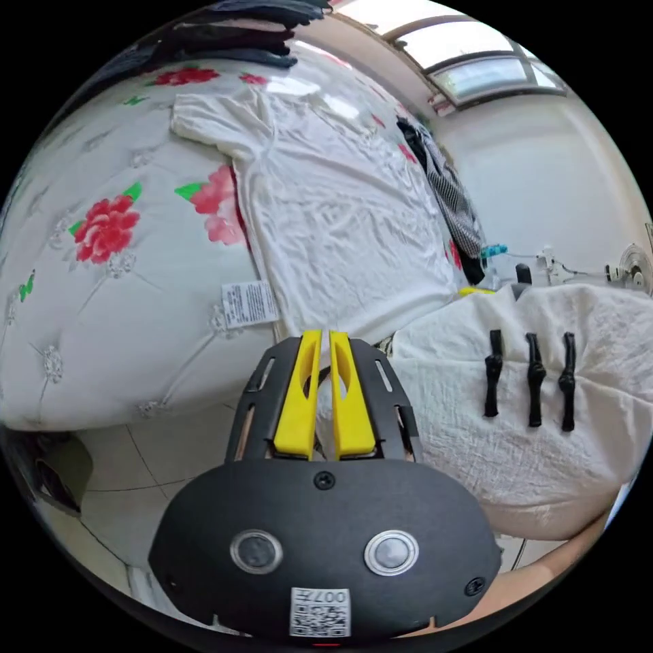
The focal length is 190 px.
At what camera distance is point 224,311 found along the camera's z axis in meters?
0.156

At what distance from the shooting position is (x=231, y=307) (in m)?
0.160

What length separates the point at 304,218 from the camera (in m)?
0.215

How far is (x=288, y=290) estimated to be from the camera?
0.196 meters

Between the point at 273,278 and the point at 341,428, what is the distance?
161 millimetres

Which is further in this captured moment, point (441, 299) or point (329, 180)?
point (441, 299)

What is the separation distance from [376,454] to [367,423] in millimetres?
13

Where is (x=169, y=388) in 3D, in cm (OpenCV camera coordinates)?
(-13.7, 4.8, 12.7)

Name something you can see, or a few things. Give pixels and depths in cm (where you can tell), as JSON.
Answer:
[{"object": "flowered mattress", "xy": [102, 306]}, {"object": "tiled floor", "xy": [136, 469]}, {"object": "white t-shirt", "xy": [340, 204], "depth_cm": 25.4}, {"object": "white label", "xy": [249, 304], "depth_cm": 17.0}]

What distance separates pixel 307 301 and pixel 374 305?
0.109 m

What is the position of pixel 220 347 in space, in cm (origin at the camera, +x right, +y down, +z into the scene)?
(-9.5, 1.4, 15.3)

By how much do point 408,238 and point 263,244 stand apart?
0.317 m

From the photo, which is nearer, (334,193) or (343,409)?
(343,409)

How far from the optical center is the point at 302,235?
21.1 centimetres

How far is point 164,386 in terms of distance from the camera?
124 mm

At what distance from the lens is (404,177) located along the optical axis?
40.4 cm

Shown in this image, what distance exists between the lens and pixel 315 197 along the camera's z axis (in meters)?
0.228

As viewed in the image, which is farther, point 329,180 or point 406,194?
point 406,194
